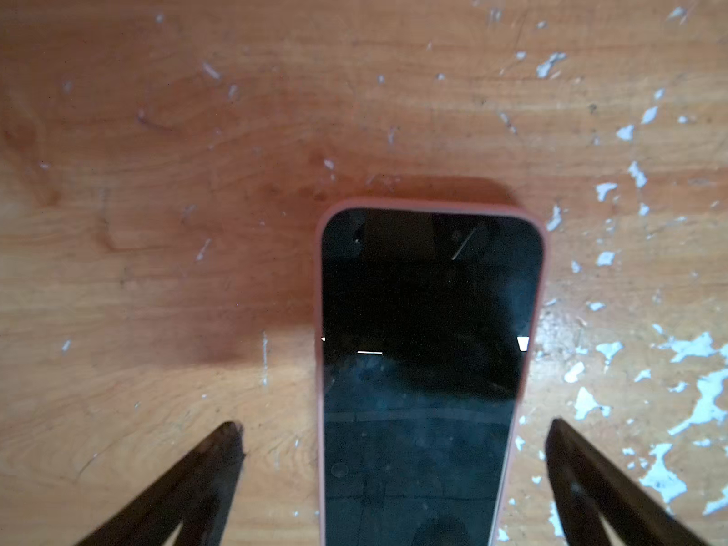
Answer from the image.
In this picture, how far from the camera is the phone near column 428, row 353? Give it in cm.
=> 10.8 cm
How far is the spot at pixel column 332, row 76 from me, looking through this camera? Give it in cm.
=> 9.2 cm
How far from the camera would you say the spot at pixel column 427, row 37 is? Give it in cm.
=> 8.7 cm
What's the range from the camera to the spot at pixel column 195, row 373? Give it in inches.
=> 5.0 in
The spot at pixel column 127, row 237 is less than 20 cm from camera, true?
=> yes
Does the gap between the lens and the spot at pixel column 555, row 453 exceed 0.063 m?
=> yes
